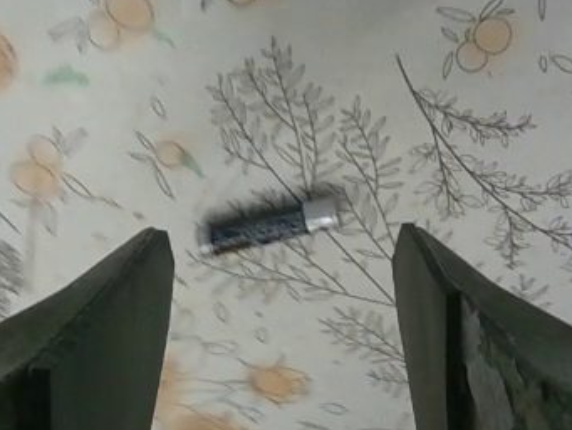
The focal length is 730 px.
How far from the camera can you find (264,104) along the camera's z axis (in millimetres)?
198

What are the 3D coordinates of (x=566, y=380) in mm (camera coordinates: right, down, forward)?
(27, 16, 72)

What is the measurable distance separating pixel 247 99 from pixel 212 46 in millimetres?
18

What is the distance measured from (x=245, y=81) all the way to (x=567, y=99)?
0.09 metres

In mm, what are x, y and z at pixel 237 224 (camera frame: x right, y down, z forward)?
(-14, 2, 218)

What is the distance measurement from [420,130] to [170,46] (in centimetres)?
7.2

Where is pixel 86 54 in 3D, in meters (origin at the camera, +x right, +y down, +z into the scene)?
(-0.054, -0.043, 0.192)

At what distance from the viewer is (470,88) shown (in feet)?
0.63

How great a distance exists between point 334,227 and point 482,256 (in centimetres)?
4.6

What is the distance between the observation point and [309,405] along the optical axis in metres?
0.26

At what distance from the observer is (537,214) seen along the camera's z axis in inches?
8.37

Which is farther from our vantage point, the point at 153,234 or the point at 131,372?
the point at 153,234

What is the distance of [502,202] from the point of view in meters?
0.21

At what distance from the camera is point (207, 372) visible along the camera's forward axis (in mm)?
249

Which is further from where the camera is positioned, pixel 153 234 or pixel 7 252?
pixel 7 252

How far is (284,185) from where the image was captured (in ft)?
0.69

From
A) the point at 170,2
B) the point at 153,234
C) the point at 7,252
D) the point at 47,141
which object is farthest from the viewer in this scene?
the point at 7,252

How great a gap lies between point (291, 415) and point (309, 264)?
2.50 inches

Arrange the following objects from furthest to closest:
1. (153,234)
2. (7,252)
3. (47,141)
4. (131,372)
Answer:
(7,252)
(47,141)
(153,234)
(131,372)

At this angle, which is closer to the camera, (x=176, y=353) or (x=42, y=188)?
(x=42, y=188)

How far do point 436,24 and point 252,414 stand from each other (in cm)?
14.8

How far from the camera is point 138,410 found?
0.397ft

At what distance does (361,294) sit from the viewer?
0.754ft
